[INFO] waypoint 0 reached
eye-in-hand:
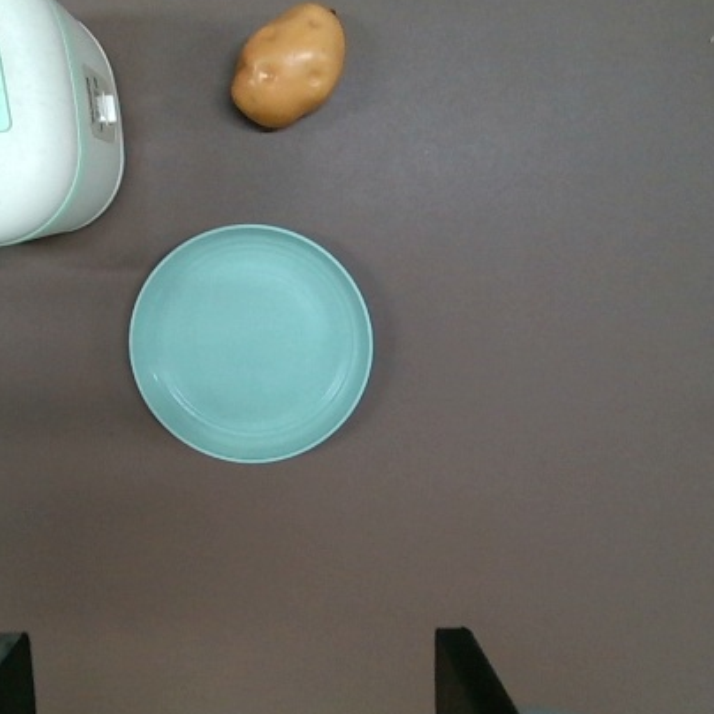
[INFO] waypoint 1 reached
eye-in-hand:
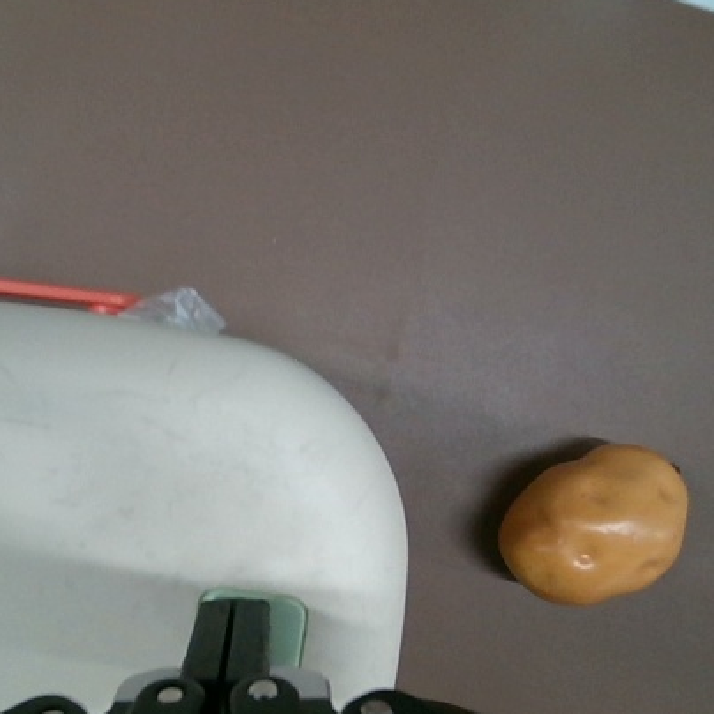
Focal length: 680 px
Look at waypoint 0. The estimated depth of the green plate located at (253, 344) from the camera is 0.567 meters.
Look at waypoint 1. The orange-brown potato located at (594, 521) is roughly 0.089 meters across.
